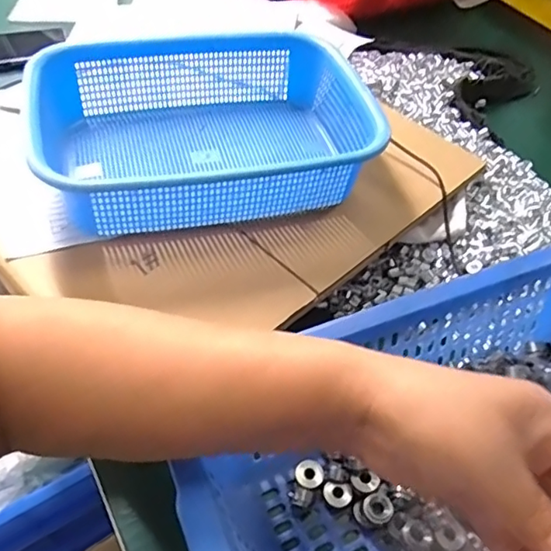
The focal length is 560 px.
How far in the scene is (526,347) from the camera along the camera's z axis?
45.0cm

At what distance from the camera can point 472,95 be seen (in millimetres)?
696

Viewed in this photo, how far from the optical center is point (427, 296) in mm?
381

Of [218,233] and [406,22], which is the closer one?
[218,233]

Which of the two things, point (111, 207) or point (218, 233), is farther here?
point (218, 233)

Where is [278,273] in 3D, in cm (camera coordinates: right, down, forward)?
(0.3, -0.2, 44.3)

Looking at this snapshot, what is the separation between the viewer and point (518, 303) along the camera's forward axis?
42.2 centimetres

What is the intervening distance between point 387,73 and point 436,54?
8.8 cm

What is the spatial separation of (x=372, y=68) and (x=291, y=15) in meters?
0.14

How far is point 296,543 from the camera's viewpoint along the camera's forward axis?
1.246 feet

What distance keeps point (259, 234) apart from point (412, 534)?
0.831 ft

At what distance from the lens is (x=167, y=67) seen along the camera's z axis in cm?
54.0

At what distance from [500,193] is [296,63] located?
245mm

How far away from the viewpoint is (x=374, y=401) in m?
0.25

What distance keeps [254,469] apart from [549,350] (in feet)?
0.81

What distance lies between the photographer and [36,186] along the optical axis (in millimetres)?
683

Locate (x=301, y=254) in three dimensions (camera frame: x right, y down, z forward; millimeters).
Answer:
(22, -17, 469)

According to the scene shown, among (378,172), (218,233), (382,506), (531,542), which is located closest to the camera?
(531,542)

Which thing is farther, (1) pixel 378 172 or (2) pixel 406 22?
(2) pixel 406 22

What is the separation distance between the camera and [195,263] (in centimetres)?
44.7

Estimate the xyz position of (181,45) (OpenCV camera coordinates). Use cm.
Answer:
(-8.9, -21.8, 53.0)

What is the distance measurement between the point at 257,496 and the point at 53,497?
1.463 feet

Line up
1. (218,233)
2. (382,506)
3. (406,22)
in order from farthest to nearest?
(406,22), (218,233), (382,506)
